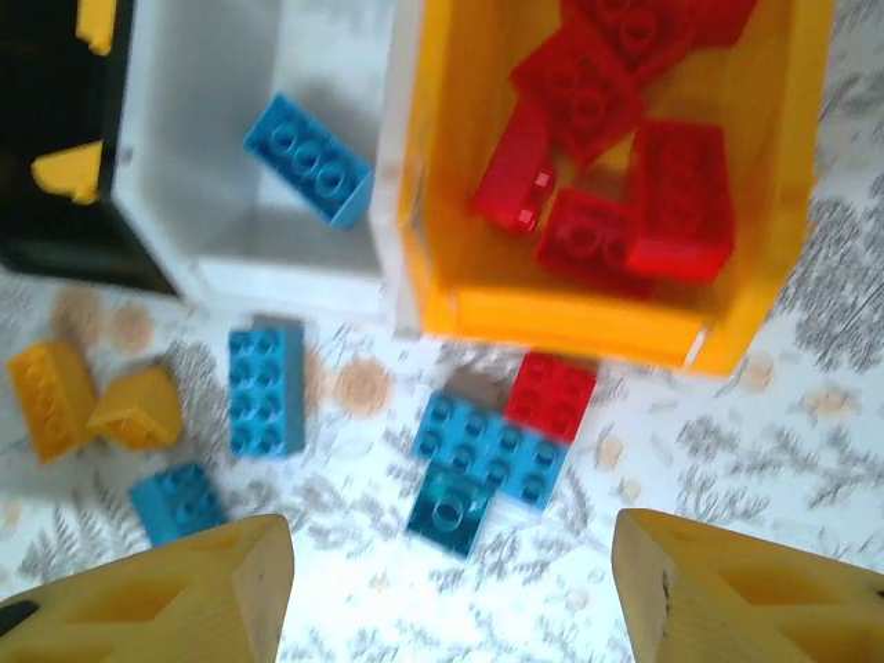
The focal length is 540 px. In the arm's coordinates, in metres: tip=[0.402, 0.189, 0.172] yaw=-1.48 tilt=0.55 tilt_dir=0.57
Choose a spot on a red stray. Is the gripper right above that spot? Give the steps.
Red stray: pixel (550, 395)
Going straight down, the gripper lands at: (537, 428)
Gap right in the picture ≈ 0.006 m
Gap up in the picture ≈ 0.013 m
Picture right, in the arm's axes = (cos(yaw), sin(yaw)) = (cos(-1.48), sin(-1.48)) = (0.091, -0.996)
Picture up, in the arm's axes = (-sin(yaw), cos(yaw)) = (0.996, 0.091)
Move = gap right * picture right + gap up * picture up = 0.006 * (0.091, -0.996) + 0.013 * (0.996, 0.091) = (0.013, -0.005) m
Target = tip + move = (0.402, 0.189) + (0.013, -0.005) = (0.415, 0.184) m
Distance to move = sqrt(0.013^2 + (-0.005)^2) = 0.014 m
Lined up (within 0.02 m)? 0.014 < 0.02, so yes
